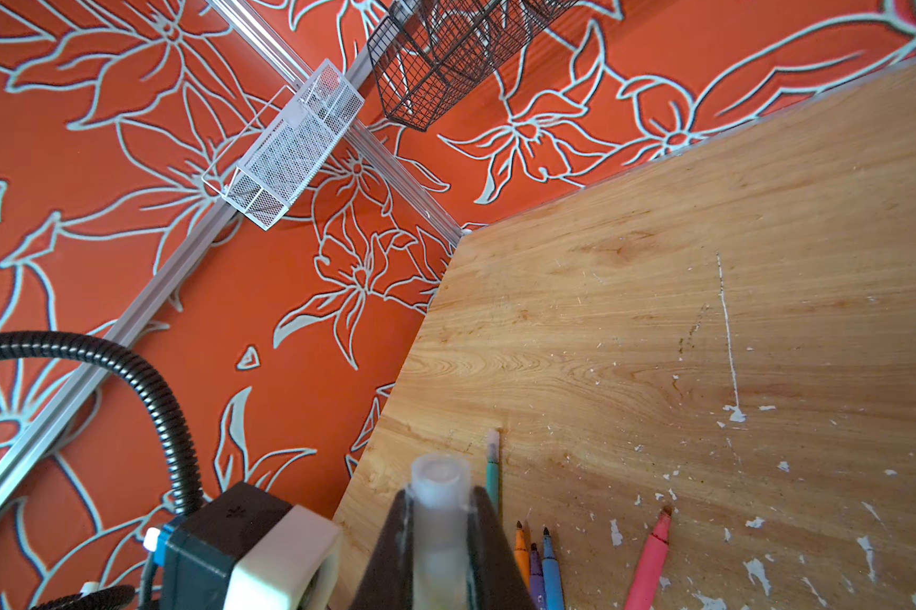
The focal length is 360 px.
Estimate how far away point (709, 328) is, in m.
0.351
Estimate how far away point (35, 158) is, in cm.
48.4
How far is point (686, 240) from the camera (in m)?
0.423
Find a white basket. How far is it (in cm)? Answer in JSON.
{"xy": [282, 161], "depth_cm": 55.1}
